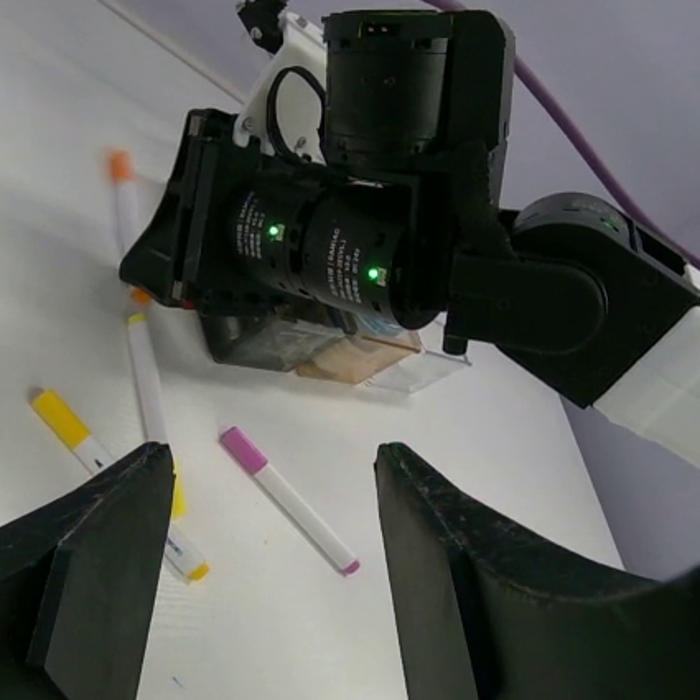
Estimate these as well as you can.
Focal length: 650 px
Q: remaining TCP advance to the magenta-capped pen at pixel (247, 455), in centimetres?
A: 13.2 cm
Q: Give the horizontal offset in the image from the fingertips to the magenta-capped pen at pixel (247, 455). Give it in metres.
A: left by 0.024 m
